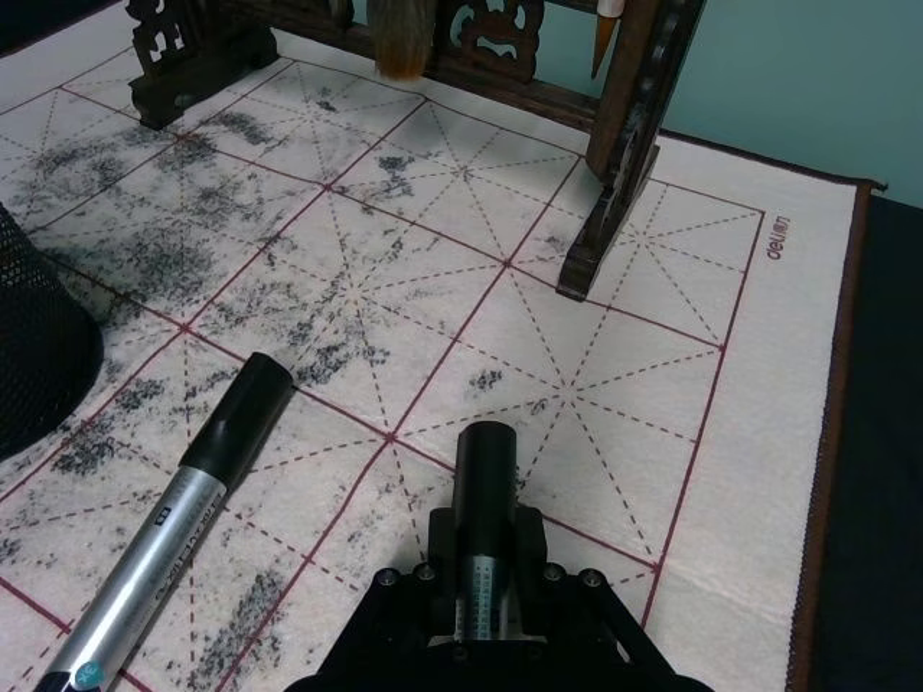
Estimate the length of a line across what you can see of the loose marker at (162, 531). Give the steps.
Actual size ≈ 1.7 cm
Endpoints: (146, 521), (193, 551)
Apparent size = sqrt((193 - 146)^2 + (551 - 521)^2) = 56 px
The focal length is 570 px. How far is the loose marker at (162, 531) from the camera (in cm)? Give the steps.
Distance = focal length * actual size / apparent size = 570 * 1.7 / 56 = 17.3 cm
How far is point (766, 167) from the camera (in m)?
0.31
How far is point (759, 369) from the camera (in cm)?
22.6
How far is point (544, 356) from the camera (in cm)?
22.8
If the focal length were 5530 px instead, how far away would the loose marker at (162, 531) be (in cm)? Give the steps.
Distance = focal length * actual size / apparent size = 5530 * 1.7 / 56 = 167.9 cm
